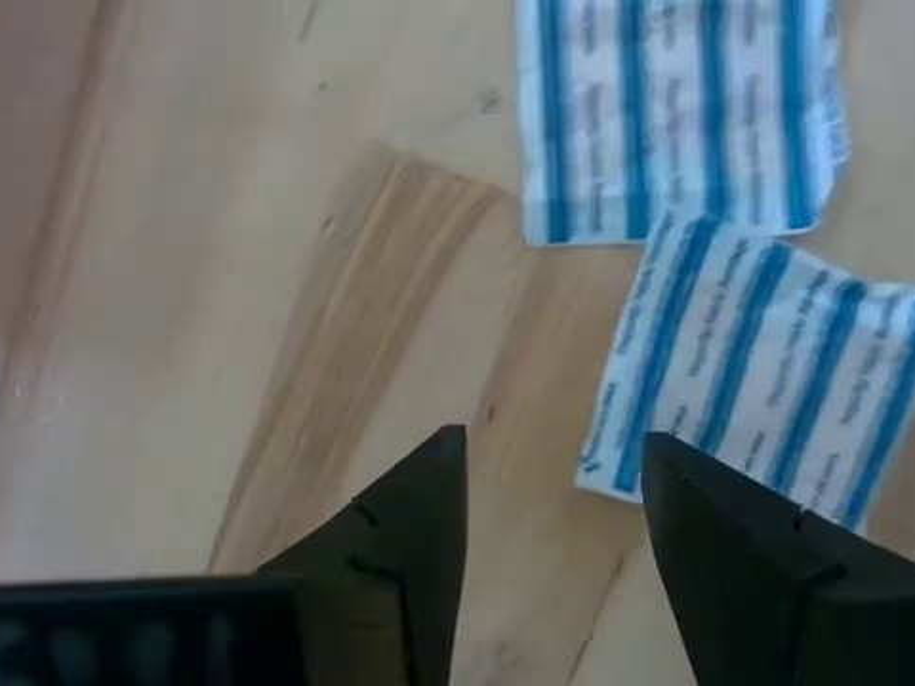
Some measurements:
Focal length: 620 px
Prompt: Figure out whether the striped strip-shaped packet at (681, 98) lies left or right of the hand. Use a full sentence.
Response: For alignment with the striped strip-shaped packet at (681, 98), the direction of travel is right.

Prompt: how much further does the gripper need to advance to be level with the striped strip-shaped packet at (681, 98)
(Unit: mm) Use a full sentence.
Response: Ignoring sideways offset, the striped strip-shaped packet at (681, 98) is ahead of the fingertips along the gripper's pointing direction by 34 millimetres.

